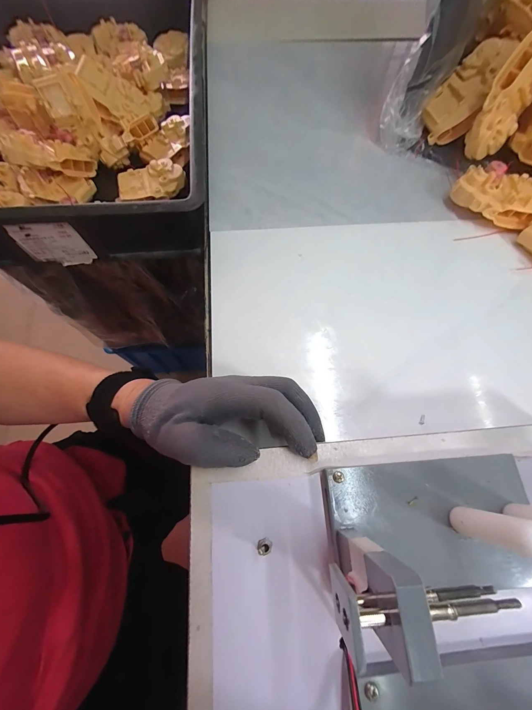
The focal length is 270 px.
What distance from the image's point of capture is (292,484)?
0.167m

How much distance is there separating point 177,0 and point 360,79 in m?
0.431

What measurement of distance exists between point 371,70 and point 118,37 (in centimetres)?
46.7

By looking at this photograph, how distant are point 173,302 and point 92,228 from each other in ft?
0.641

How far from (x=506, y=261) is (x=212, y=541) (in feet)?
1.376

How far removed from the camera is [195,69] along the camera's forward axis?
424 mm

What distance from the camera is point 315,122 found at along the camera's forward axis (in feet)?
1.380

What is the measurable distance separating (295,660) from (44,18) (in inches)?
38.56

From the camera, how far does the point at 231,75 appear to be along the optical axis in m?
0.456

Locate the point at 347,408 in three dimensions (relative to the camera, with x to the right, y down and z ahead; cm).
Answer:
(7.9, 5.4, 25.7)

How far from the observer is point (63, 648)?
0.207m

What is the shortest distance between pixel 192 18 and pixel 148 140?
0.692 feet

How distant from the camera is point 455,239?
337 mm

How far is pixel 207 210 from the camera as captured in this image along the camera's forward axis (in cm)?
35.2

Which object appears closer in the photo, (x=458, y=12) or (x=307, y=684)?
(x=307, y=684)

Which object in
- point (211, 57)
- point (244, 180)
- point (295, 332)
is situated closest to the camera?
point (295, 332)

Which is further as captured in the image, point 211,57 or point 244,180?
point 211,57

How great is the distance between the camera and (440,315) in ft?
0.972

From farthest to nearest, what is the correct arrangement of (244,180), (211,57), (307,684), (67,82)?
(211,57)
(67,82)
(244,180)
(307,684)

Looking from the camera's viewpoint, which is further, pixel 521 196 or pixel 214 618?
pixel 521 196

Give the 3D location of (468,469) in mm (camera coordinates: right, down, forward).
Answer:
(128, 74, 163)

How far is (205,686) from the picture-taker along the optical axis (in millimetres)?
129

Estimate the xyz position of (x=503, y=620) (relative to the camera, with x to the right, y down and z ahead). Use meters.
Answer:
(0.136, 0.153, 0.141)
